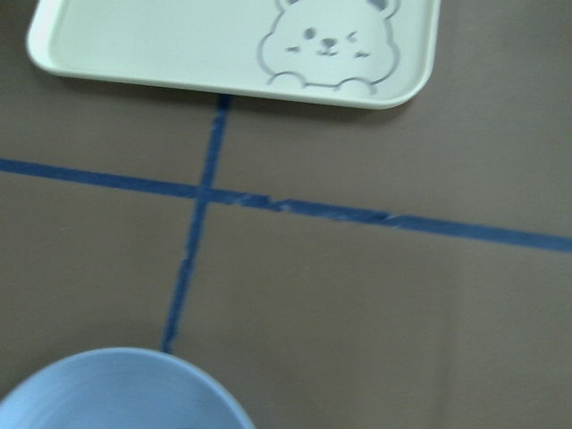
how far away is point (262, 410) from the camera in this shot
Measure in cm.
roughly 26.2 cm
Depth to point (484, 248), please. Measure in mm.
roughly 269 mm
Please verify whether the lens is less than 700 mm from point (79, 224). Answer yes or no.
yes
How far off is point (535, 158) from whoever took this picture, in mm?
roughly 277 mm
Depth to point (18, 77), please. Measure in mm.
roughly 331 mm
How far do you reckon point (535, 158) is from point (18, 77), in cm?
roughly 39.4 cm
